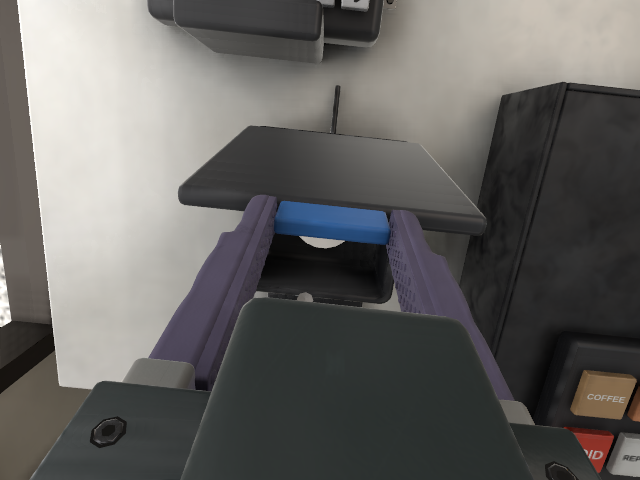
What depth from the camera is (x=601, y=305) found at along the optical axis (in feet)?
1.169

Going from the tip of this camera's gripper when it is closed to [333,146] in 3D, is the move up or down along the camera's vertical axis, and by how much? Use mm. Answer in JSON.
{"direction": "up", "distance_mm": 60}

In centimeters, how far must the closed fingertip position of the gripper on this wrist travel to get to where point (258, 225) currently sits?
4.2

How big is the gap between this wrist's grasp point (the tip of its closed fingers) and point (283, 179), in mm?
43

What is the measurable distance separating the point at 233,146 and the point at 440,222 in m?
0.144

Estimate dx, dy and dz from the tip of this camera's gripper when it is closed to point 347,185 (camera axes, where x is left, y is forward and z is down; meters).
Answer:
(-0.009, 0.028, -0.020)

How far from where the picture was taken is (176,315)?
91 mm

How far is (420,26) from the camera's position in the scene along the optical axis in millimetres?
391

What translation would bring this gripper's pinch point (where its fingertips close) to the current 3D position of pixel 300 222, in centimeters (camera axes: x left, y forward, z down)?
(1.4, -1.4, 0.2)

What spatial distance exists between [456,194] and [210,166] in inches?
5.32

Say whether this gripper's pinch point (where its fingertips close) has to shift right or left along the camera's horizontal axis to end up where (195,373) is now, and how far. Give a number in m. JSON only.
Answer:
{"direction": "left", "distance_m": 0.032}

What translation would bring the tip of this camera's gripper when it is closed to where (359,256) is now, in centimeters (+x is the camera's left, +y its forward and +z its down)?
(-4.3, 28.6, 3.0)

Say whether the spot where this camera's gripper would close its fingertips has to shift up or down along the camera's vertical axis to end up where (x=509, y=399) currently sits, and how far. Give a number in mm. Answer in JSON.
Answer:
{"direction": "down", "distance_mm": 43}

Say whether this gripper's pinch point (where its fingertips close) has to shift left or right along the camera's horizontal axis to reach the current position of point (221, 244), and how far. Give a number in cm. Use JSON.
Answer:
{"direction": "left", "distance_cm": 3.8}

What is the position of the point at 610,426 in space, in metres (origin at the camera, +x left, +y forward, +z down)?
(-0.286, 0.365, 0.184)

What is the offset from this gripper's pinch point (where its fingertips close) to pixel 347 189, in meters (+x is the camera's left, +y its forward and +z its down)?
(-0.009, 0.023, -0.017)

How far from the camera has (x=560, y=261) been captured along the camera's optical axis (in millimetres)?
345

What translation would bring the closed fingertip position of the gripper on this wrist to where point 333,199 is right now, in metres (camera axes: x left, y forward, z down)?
(-0.001, 0.008, -0.010)

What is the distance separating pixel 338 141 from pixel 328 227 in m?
0.152

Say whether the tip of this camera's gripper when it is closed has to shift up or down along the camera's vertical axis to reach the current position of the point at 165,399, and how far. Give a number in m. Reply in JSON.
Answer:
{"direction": "down", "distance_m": 0.035}
